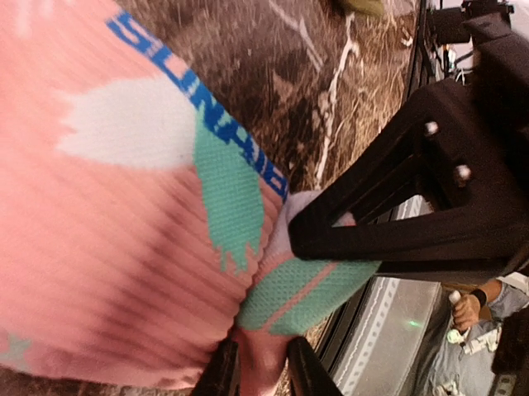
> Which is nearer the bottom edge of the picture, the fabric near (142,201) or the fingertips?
The fingertips
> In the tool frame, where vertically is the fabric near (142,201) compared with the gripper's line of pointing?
Up by 5.9cm
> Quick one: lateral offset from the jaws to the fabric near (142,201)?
Left by 2.8cm
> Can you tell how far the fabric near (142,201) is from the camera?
About 6.2cm
